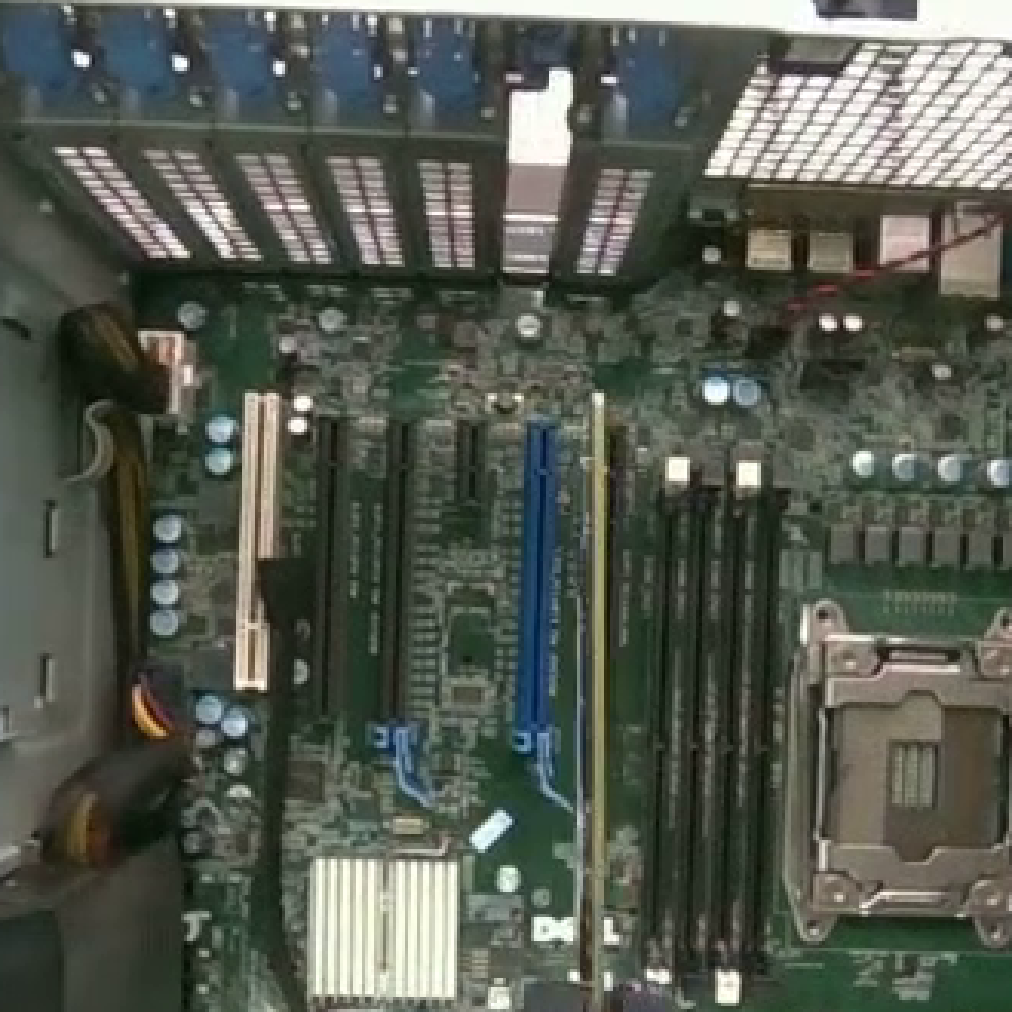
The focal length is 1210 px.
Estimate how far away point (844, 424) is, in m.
0.36
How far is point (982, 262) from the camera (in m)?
0.34
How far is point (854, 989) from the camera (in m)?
0.37
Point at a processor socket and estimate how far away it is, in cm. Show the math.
Pixel: (909, 777)
Edge pixels: (908, 916), (914, 640)
Apparent span = sqrt((914 - 908)^2 + (916 - 640)^2) = 276 px
True span ≈ 8.3 cm
Depth = focal length * true span / apparent span = 1210 * 8.3 / 276 = 36.4 cm
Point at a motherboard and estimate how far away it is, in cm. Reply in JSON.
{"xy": [746, 663], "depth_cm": 36.3}
